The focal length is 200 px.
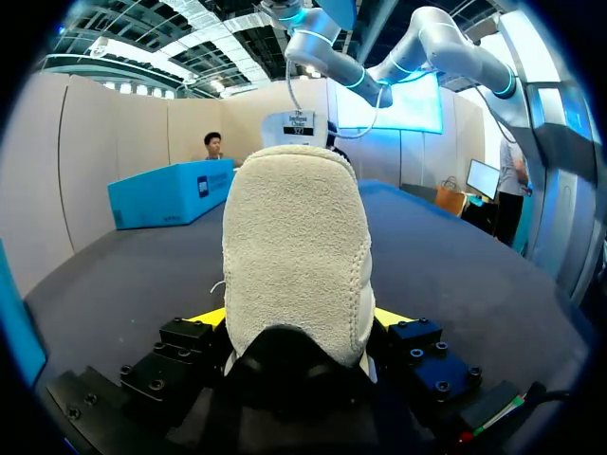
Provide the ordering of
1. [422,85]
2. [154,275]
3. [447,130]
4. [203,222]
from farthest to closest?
[447,130] > [422,85] > [203,222] > [154,275]

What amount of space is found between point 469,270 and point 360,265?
0.23 m

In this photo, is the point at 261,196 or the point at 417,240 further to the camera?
the point at 417,240

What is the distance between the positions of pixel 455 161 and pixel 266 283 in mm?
2612

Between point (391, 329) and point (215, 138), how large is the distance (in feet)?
7.76

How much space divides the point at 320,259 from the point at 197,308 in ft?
0.50

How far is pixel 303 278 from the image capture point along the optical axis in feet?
0.22

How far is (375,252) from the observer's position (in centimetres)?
25.1

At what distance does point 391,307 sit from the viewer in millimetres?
154

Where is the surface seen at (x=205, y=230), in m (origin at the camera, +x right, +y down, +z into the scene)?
(-0.189, -0.003, 0.362)

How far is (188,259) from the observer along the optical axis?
252 millimetres

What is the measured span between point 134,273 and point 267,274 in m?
0.27

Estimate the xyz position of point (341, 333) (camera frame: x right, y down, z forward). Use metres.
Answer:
(0.015, 0.038, 0.067)

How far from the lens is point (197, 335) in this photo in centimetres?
6.9

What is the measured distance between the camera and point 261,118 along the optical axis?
2.19 meters

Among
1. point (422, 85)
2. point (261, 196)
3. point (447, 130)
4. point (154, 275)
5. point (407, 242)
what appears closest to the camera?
point (261, 196)

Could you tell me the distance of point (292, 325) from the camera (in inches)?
2.61

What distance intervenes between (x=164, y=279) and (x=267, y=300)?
0.21 meters

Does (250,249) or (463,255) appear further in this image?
(463,255)

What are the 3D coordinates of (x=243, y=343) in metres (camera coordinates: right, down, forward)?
(-0.023, 0.044, 0.068)

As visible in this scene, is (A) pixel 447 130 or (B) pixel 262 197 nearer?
(B) pixel 262 197

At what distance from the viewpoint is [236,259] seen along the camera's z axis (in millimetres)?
69

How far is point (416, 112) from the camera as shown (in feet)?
4.56
